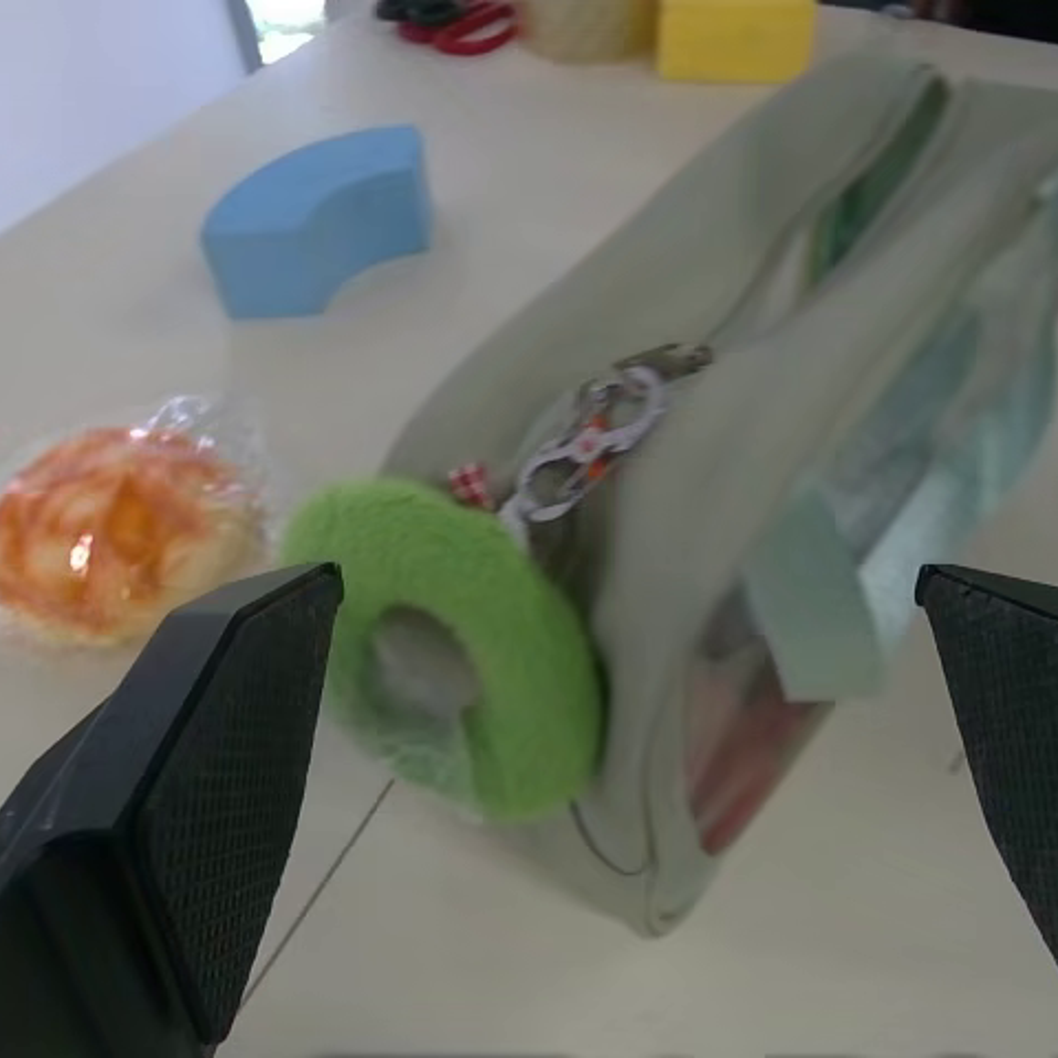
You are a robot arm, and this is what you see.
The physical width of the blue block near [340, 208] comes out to 69 millimeters.
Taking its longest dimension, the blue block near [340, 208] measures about 118 millimeters.
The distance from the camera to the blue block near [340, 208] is 426 millimeters.
